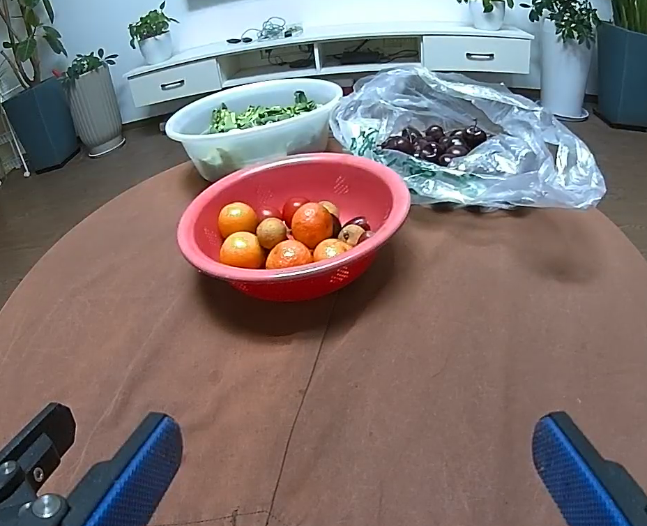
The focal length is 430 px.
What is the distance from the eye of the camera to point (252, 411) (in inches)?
10.34

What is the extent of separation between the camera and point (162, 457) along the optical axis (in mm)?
96

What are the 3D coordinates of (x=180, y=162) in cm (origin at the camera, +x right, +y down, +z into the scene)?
(-68.1, -48.2, 191.7)

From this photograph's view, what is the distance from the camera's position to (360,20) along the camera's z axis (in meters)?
2.017

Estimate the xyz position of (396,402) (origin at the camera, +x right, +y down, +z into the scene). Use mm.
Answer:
(45, 87, 255)

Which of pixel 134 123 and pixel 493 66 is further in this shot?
pixel 134 123

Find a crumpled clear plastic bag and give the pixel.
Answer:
(528,151)

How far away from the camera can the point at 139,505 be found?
80 millimetres

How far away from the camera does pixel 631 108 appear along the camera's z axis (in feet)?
5.543

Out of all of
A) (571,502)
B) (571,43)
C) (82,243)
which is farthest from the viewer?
(571,43)

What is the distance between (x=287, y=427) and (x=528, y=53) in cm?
211.0

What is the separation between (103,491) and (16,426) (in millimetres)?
297

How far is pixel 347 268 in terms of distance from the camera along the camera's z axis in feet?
1.029

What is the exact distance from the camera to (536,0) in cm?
163.0

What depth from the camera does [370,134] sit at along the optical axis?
1.409 feet

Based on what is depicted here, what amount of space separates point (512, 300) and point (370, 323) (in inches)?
4.49

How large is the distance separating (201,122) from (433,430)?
52.3 centimetres

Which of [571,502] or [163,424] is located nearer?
[571,502]
